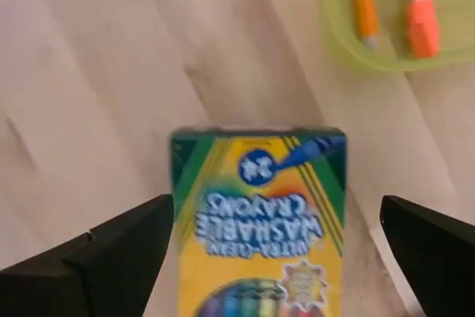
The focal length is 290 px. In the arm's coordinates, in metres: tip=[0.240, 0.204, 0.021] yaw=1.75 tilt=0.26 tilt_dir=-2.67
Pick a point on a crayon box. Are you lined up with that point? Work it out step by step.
Crayon box: at (257, 217)
Spot straight below the gripper: (280, 198)
Gap right in the image ≈ -0.009 m
Gap up in the image ≈ -0.009 m
Image right, in the arm's axes = (cos(yaw), sin(yaw)) = (cos(1.75), sin(1.75)) = (-0.178, 0.984)
Image up, in the arm's axes = (-sin(yaw), cos(yaw)) = (-0.984, -0.178)
Move = gap right * image right + gap up * image up = -0.009 * (-0.178, 0.984) + (-0.009) * (-0.984, -0.178) = (0.010, -0.007) m
Target = tip + move = (0.240, 0.204) + (0.010, -0.007) = (0.250, 0.197) m
Length of the move = sqrt(0.010^2 + (-0.007)^2) = 0.012 m
Lined up (within 0.02 m)? 0.012 < 0.02, so yes
